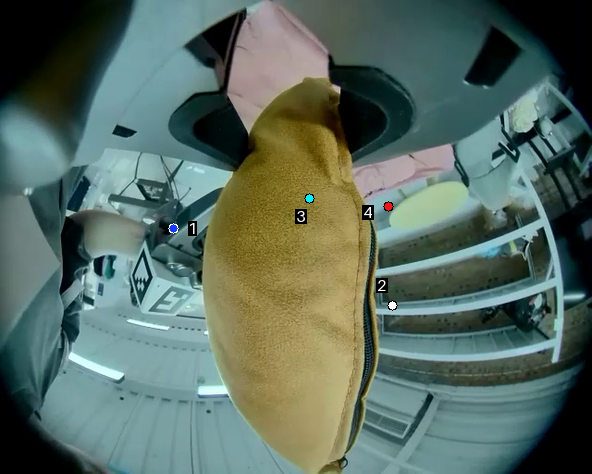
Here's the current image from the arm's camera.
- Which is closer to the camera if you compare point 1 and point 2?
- Point 1 is the nearer one.
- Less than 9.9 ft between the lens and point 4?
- yes
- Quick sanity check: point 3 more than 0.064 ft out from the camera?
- yes
